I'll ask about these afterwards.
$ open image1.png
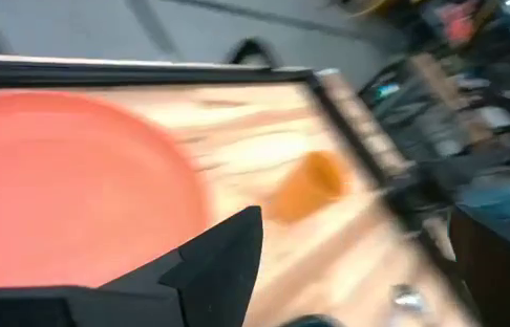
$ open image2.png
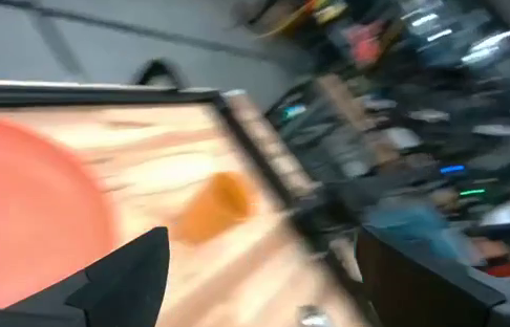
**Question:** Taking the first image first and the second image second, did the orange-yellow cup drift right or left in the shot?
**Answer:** Left

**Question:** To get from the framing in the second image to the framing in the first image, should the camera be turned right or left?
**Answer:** Left

